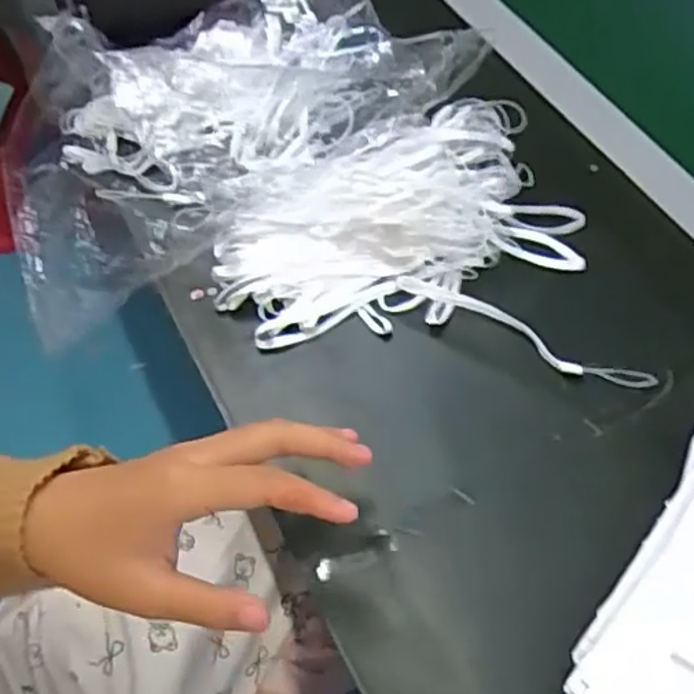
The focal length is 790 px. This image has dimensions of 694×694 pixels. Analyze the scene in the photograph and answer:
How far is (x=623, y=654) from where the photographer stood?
31.3cm

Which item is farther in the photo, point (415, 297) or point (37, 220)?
point (37, 220)

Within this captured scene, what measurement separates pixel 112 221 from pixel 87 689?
303 mm

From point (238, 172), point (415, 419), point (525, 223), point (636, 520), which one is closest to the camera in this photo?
point (636, 520)

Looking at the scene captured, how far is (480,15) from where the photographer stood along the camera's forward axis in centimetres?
63.9

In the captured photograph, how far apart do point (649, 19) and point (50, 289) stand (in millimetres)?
853

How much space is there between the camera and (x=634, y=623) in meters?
0.319

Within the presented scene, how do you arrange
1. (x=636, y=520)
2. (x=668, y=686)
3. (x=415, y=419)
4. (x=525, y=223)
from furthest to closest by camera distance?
1. (x=525, y=223)
2. (x=415, y=419)
3. (x=636, y=520)
4. (x=668, y=686)

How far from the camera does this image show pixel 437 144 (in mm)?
513

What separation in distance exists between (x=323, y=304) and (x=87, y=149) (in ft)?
0.759

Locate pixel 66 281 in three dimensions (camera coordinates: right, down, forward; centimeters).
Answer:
(-17.8, -4.1, 51.2)

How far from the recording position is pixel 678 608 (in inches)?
12.48

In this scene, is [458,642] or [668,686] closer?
[668,686]

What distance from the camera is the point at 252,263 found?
0.492 m

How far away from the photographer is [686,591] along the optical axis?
1.049ft

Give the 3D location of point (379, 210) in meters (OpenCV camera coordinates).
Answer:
(0.020, -0.082, 0.478)

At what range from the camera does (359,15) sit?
0.568 meters

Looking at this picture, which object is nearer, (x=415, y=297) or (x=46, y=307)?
(x=415, y=297)

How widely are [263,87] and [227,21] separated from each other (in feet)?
0.253

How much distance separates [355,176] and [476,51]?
0.111m

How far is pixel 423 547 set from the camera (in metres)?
0.396

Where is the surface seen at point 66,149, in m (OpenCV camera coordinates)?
(-0.200, -0.141, 0.581)

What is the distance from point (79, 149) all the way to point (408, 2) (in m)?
0.318
